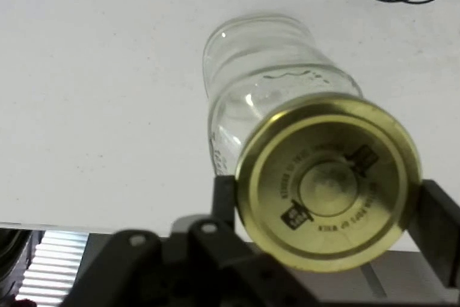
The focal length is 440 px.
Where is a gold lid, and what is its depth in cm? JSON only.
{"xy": [328, 167], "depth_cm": 15.3}
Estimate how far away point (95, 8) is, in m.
0.31
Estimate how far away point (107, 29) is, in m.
0.32
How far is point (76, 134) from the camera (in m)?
0.36
